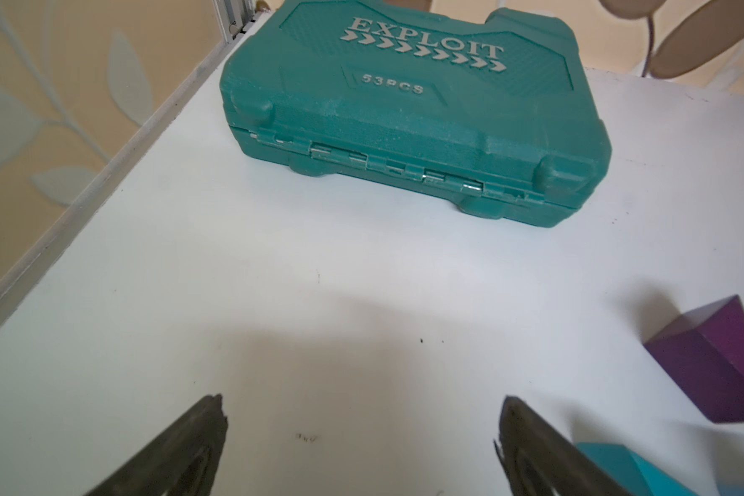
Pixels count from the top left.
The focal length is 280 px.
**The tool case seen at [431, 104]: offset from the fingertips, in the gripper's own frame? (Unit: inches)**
Right: 1.6 inches / up: 3.4 inches / forward: 5.0 inches

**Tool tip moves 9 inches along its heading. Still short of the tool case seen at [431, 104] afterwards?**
No

